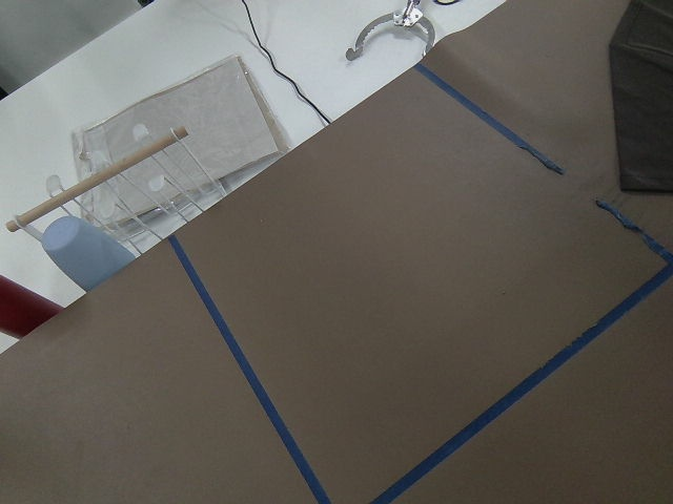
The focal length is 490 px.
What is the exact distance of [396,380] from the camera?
48.1 cm

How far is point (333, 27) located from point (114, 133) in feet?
1.467

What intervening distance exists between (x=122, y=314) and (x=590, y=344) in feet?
1.683

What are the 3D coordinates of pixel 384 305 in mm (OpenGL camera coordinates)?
(50, -53, -520)

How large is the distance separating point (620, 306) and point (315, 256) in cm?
31.5

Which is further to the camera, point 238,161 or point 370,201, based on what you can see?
point 238,161

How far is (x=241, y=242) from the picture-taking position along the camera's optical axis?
599 millimetres

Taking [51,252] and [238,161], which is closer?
[51,252]

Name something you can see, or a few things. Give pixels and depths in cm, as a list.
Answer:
- blue cup (79, 253): 60.1 cm

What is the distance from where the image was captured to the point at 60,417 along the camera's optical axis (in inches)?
21.52

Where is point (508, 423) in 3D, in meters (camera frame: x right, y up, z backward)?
(0.154, -0.152, -0.440)

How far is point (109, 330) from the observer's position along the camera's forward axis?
23.01 inches

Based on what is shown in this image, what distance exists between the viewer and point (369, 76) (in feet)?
2.707

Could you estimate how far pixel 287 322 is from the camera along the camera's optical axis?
537 mm

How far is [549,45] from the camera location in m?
0.629

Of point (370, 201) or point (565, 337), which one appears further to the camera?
point (370, 201)

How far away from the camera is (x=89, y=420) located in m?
0.537

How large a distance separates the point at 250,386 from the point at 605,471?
1.098ft
